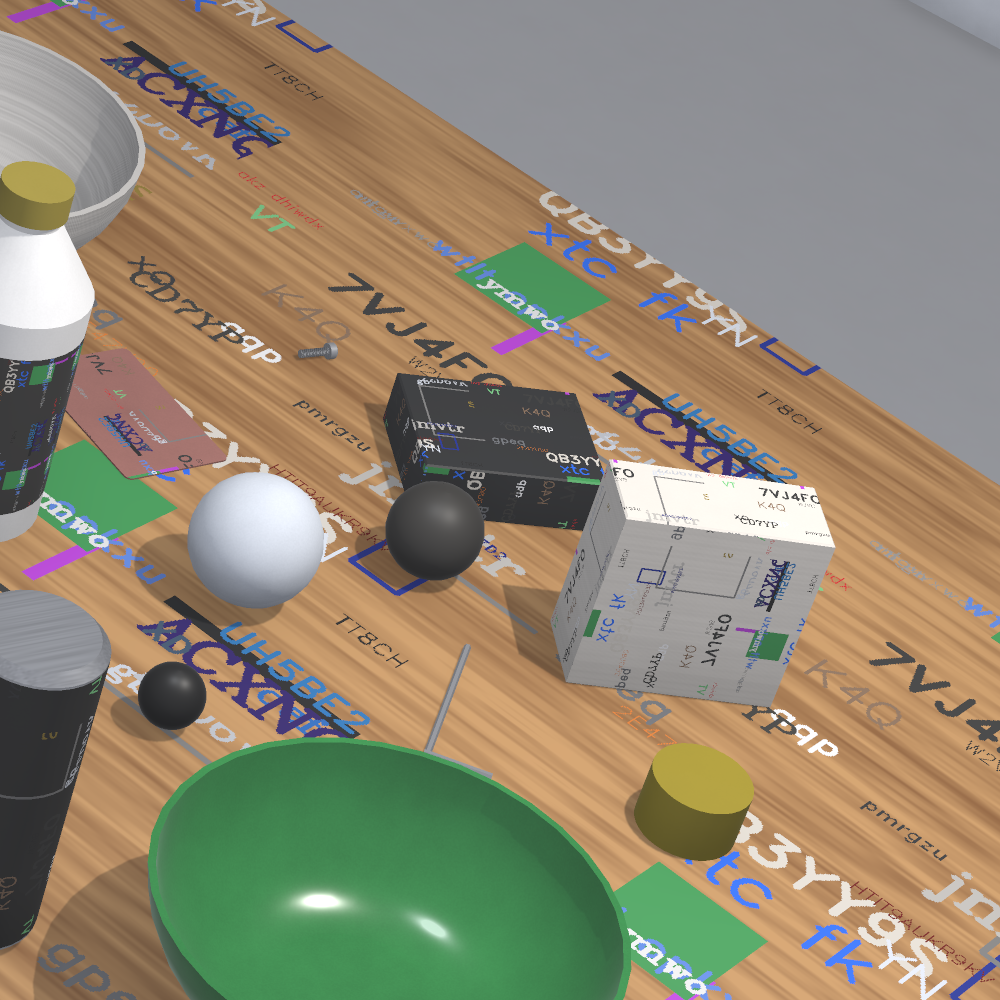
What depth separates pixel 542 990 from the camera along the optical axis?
4.834 feet

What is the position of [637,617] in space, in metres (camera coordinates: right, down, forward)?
(0.058, 0.049, 1.649)

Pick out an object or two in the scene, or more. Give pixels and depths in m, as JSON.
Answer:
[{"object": "cylinder", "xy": [693, 801], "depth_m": 1.582}, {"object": "card", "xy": [135, 418], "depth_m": 1.732}]

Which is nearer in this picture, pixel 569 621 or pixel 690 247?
pixel 569 621

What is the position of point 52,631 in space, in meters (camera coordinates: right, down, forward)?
(-0.157, 0.046, 1.377)

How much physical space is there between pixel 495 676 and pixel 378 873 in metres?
0.17

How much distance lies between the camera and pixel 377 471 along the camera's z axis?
69.02 inches

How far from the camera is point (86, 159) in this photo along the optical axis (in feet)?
6.03

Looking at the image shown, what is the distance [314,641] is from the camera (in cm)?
164.0

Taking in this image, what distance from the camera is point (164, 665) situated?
5.107 feet

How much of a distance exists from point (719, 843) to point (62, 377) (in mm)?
327

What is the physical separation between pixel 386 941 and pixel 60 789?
16.4 centimetres

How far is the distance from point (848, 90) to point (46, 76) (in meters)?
2.45

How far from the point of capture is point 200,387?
1.77 m

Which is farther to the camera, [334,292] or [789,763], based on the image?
[334,292]

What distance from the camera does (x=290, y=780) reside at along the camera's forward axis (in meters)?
1.50

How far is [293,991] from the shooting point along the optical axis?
1.46m

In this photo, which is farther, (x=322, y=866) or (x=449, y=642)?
(x=449, y=642)
